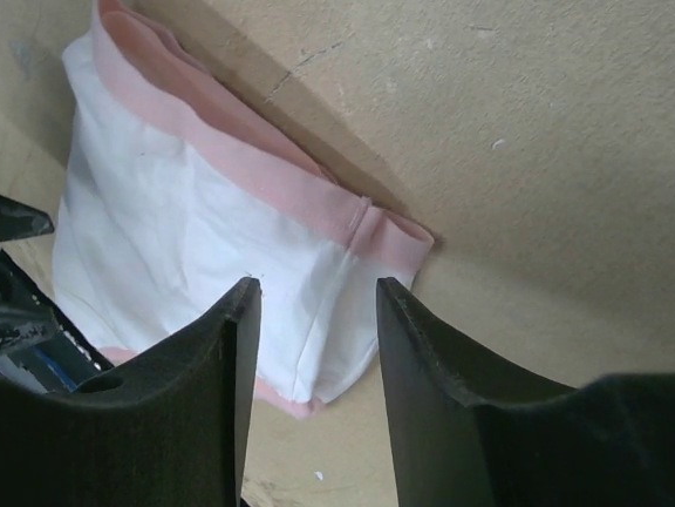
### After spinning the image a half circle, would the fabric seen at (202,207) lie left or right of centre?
right

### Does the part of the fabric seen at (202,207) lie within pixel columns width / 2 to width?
no

